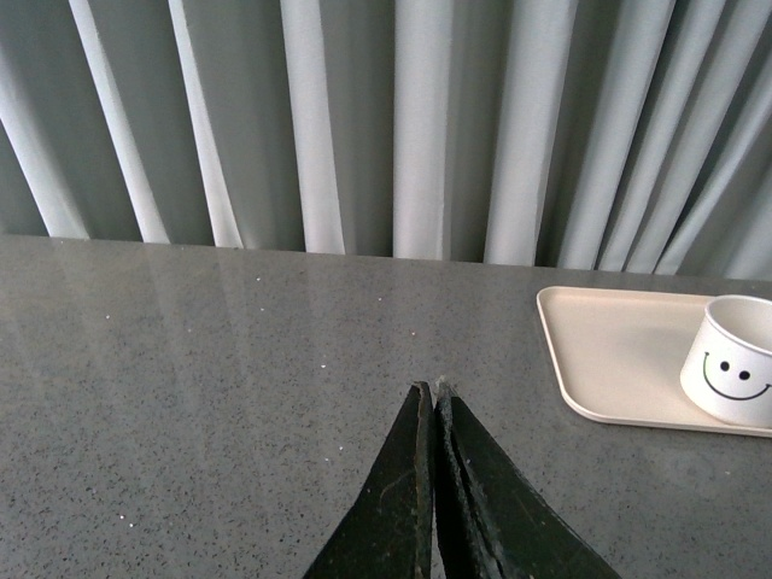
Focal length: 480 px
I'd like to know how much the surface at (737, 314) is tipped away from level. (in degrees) 67
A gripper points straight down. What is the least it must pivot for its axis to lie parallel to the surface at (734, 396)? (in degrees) 6
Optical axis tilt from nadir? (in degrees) 60
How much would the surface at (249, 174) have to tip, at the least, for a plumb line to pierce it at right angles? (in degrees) 86
